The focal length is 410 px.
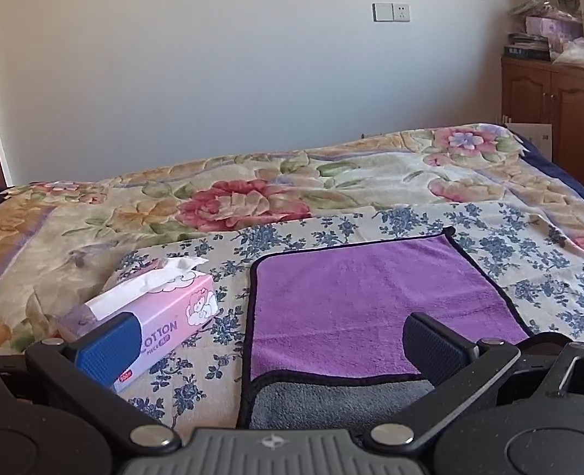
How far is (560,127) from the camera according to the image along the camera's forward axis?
135.7cm

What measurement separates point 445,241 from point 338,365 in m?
0.281

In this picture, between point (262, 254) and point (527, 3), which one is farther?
point (527, 3)

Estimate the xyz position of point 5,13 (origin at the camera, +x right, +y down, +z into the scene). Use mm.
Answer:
(-1306, -1014, 1305)

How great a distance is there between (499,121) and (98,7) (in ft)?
6.373

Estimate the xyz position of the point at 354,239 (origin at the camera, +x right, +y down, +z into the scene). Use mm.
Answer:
(92, 4, 595)

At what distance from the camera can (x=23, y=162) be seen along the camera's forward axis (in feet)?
5.378

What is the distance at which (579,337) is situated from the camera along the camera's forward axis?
0.335m

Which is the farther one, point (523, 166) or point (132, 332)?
point (523, 166)

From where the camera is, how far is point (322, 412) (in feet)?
0.929

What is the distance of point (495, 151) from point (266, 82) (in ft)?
3.394

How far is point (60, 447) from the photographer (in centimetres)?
5.2

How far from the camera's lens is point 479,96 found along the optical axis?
173.7 cm

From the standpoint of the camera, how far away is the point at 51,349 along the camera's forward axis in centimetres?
8.8

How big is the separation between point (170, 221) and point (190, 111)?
1046 mm

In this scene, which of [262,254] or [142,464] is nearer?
[142,464]

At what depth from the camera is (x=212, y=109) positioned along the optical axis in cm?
166.1

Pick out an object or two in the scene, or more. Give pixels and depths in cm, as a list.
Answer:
- pink tissue box (156, 324): 36.4 cm
- purple towel (369, 291): 45.7 cm
- floral blanket (271, 193): 84.0 cm
- blue-flowered cloth (572, 281): 42.0 cm
